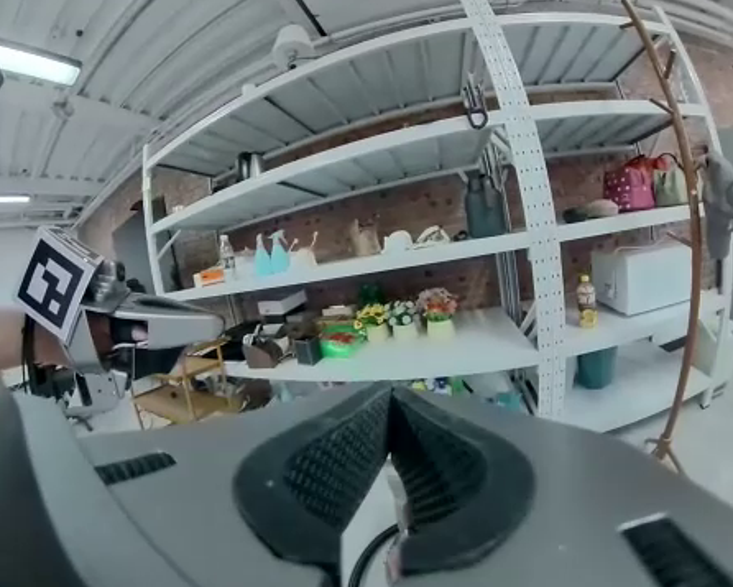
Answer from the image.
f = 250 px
Operator: What's the z-distance of pixel <378, 138> from the camera?
Robot: Its depth is about 755 millimeters.
Operator: Distance from camera: which is greater, pixel <590, 125> or pixel <414, 484>?
Robot: Farther: pixel <590, 125>
Operator: Compare the depth of pixel <462, 226> and pixel <247, 157>. Which is farther?
Robot: The farther one is pixel <462, 226>.
Operator: How far do you reckon pixel <414, 484> is from pixel <227, 83>?
Robot: Around 2462 millimeters.
Operator: how far apart pixel <247, 157> and pixel <311, 352>
Robot: Somewhere around 991 millimeters.
Operator: Work out which of pixel <311, 352> and pixel <227, 83> is closer to the camera.
Robot: The closer one is pixel <311, 352>.
